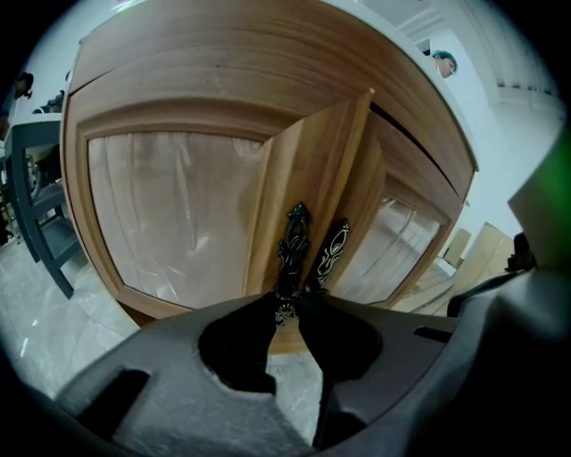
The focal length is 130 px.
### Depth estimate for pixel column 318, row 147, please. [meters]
0.092

